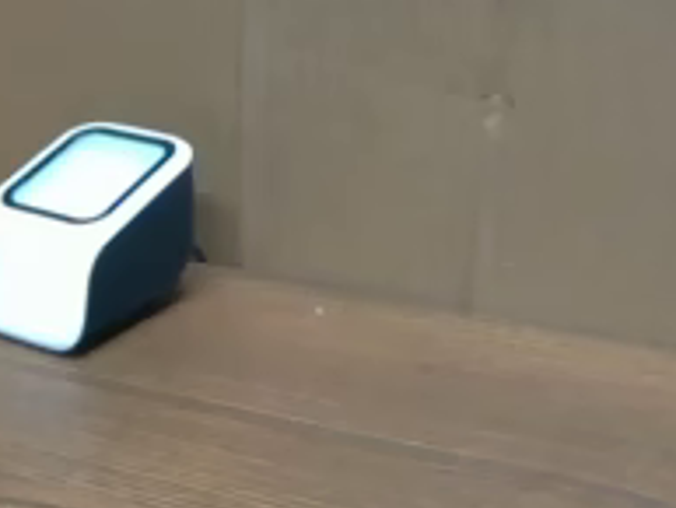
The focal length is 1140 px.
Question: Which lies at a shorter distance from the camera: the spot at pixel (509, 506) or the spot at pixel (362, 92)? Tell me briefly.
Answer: The spot at pixel (509, 506) sits closer.

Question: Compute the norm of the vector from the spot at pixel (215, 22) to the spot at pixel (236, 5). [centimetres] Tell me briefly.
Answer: I get 1.8 cm.

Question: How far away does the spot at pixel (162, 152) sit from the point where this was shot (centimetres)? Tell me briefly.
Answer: 62.2 cm or so.

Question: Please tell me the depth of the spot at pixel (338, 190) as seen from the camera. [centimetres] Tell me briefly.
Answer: The camera is 66.5 cm from the spot at pixel (338, 190).

